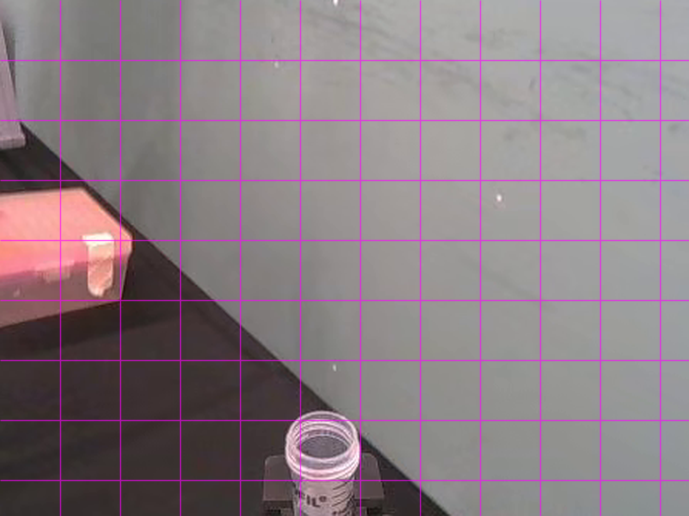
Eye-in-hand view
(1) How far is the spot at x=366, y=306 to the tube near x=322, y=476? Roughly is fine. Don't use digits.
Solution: Seven hundred ten millimetres
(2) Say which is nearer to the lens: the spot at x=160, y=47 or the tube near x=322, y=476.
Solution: The tube near x=322, y=476
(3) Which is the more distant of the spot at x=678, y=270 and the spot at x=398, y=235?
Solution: The spot at x=398, y=235
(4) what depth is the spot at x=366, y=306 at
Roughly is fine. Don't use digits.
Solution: Eight hundred fifty-one millimetres
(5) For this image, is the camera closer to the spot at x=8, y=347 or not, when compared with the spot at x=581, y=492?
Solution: Yes
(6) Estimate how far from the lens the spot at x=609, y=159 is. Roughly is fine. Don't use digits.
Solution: Six hundred eight millimetres
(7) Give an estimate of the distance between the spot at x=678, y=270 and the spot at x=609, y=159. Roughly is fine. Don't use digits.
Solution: One hundred twenty-two millimetres
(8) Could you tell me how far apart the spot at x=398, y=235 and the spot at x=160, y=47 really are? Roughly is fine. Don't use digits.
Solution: Five hundred seventy-eight millimetres
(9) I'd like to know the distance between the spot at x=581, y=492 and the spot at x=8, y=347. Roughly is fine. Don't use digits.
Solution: Six hundred thirteen millimetres
